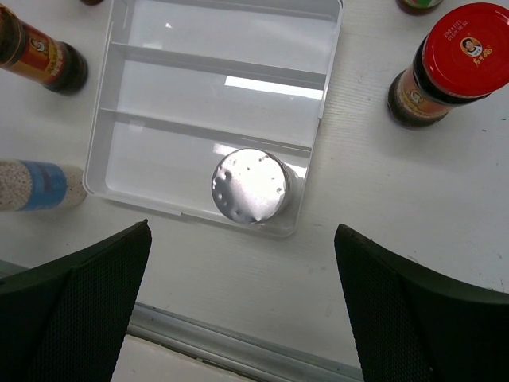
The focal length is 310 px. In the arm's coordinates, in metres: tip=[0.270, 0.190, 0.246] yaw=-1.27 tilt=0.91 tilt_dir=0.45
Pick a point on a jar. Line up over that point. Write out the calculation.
Jar: pixel (460, 65)
Going straight down, the gripper lands at: (268, 219)
Gap right in the image ≈ 0.137 m
Gap up in the image ≈ 0.112 m
Image right, in the arm's axes = (cos(yaw), sin(yaw)) = (cos(-1.27), sin(-1.27)) = (0.296, -0.955)
Image up, in the arm's axes = (-sin(yaw), cos(yaw)) = (0.955, 0.296)
Move = gap right × image right + gap up × image up = 0.137 × (0.296, -0.955) + 0.112 × (0.955, 0.296) = (0.148, -0.098) m
New position = tip + move = (0.270, 0.190) + (0.148, -0.098) = (0.418, 0.092) m
Length of the move = √(0.148² + (-0.098)²) = 0.178 m
Lined up already (within 0.02 m)? 0.178 ≥ 0.02, so no
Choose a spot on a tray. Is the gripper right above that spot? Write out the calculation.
Tray: pixel (207, 79)
Going straight down, the gripper lands at: (268, 219)
Gap right in the image ≈ -0.099 m
Gap up in the image ≈ 0.164 m
Image right, in the arm's axes = (cos(yaw), sin(yaw)) = (cos(-1.27), sin(-1.27)) = (0.296, -0.955)
Image up, in the arm's axes = (-sin(yaw), cos(yaw)) = (0.955, 0.296)
Move = gap right × image right + gap up × image up = -0.099 × (0.296, -0.955) + 0.164 × (0.955, 0.296) = (0.127, 0.143) m
New position = tip + move = (0.270, 0.190) + (0.127, 0.143) = (0.397, 0.333) m
Length of the move = √(0.127² + 0.143²) = 0.191 m
Lined up (within 0.02 m)? 0.191 ≥ 0.02, so no
